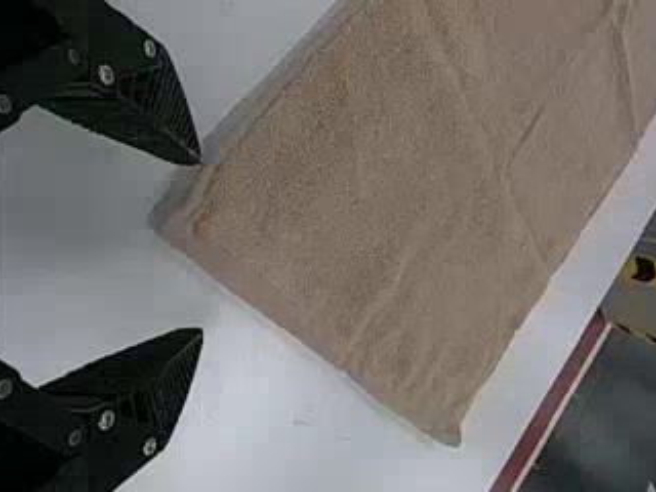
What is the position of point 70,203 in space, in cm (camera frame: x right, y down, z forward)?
(-10.7, -1.8, 19.5)

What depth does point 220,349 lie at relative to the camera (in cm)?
25.0

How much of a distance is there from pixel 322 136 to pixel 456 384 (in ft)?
0.822

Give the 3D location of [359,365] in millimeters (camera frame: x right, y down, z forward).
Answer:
(23, 84, 310)

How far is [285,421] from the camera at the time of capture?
0.947ft

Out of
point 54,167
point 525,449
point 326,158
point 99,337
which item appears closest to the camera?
point 54,167

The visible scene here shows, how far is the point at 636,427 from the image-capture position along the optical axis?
3.977 m

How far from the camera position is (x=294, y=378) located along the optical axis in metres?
0.283

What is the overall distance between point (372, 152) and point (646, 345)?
421.6 cm

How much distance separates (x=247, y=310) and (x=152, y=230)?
6.8cm

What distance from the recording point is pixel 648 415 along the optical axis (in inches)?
162.88

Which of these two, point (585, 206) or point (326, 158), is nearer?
point (326, 158)

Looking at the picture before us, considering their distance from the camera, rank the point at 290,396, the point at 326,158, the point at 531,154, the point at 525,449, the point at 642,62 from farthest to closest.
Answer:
1. the point at 525,449
2. the point at 642,62
3. the point at 531,154
4. the point at 290,396
5. the point at 326,158

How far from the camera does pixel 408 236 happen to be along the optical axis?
0.986ft

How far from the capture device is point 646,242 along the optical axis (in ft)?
6.584

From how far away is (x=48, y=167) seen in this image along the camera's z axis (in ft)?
0.617

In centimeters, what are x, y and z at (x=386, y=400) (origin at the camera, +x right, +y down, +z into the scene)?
(4.5, 11.7, 33.5)

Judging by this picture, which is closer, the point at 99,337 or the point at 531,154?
the point at 99,337

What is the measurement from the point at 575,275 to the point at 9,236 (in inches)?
19.48

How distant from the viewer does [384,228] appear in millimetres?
286

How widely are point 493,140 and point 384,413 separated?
0.736ft

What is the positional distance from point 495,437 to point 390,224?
0.313m

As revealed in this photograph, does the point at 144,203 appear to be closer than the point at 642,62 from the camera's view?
Yes
